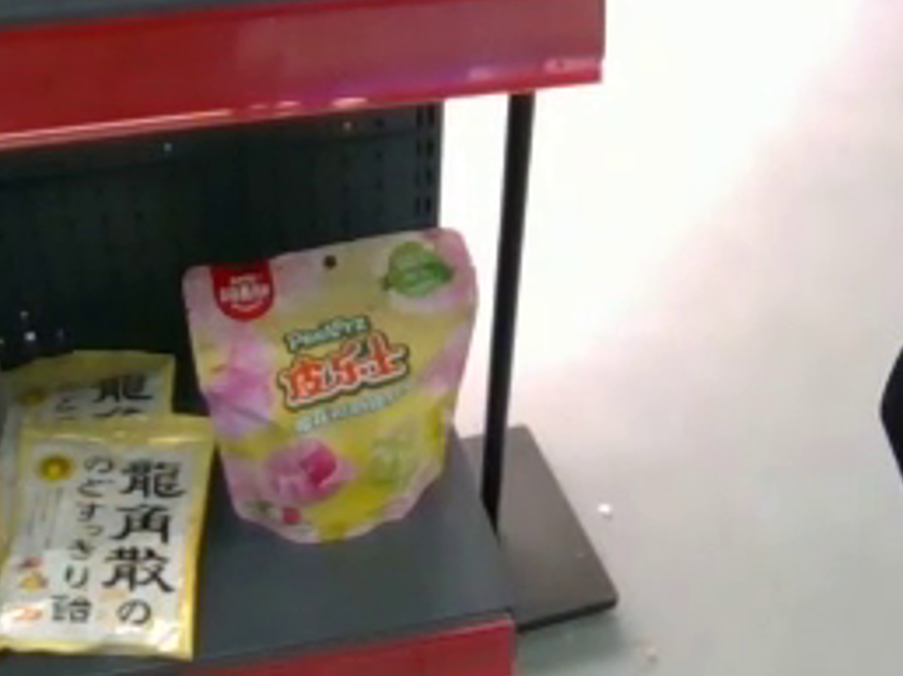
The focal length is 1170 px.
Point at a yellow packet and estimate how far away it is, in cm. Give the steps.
Location: (99, 565)
Endpoints: (15, 532), (196, 549)
Size in pixels = √((196 - 15)² + (549 - 532)²) = 182 px
Physical size ≈ 11.9 cm
Depth = focal length × physical size / size in pixels = 1170 × 11.9 / 182 = 76.5 cm
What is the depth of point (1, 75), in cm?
41.2
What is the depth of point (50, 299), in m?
0.887
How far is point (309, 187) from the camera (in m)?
0.877
